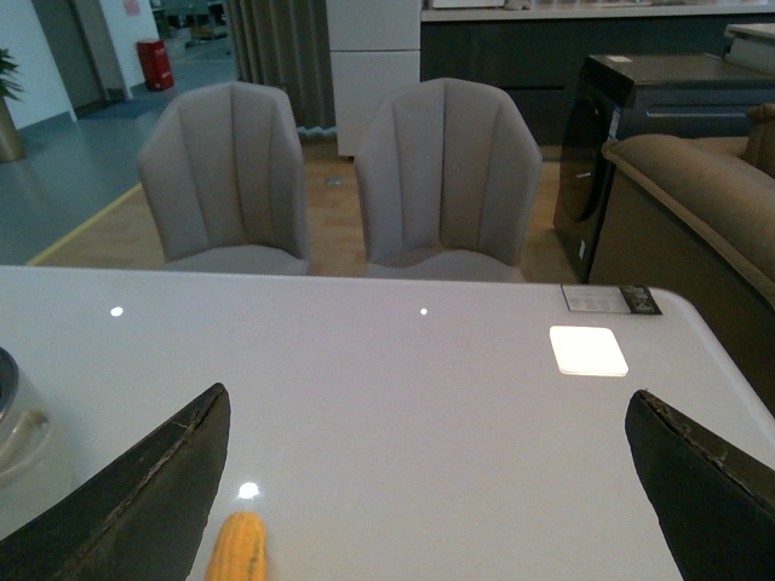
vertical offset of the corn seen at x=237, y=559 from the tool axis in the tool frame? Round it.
It's 29cm down in the gripper's frame.
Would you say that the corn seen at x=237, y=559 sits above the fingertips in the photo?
No.
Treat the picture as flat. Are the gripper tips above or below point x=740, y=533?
In the picture, the gripper tips are above point x=740, y=533.
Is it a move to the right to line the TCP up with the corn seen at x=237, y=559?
no
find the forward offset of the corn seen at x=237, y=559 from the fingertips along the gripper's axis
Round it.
14cm from the fingertips.
